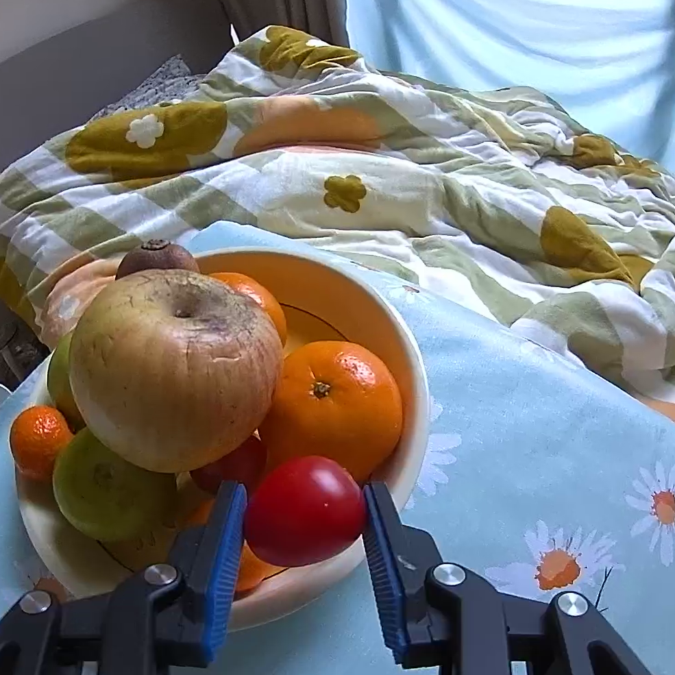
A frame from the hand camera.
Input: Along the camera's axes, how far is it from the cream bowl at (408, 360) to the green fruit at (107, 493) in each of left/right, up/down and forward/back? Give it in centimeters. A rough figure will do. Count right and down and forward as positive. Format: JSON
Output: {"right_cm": -12, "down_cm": 5, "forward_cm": -3}
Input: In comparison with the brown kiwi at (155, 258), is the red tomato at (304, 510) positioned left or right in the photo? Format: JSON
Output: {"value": "right"}
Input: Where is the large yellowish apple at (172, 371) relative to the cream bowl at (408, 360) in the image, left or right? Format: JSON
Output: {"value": "left"}
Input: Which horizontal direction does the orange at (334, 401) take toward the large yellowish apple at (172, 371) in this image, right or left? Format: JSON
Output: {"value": "left"}
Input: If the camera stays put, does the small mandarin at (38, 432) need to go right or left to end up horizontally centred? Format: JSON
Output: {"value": "right"}
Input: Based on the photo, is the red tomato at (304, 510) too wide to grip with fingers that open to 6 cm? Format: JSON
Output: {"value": false}
